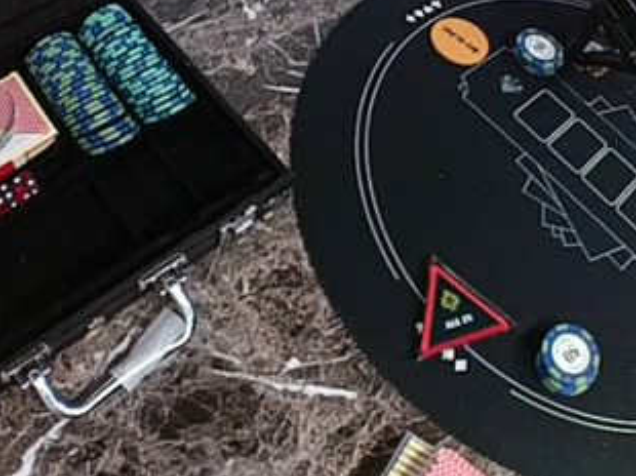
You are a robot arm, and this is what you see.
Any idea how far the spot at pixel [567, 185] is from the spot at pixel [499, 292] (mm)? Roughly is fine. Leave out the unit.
110
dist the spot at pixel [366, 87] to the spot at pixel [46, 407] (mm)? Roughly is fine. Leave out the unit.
314
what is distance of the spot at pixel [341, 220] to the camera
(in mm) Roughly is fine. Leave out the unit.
456
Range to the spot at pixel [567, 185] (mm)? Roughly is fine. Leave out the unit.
495
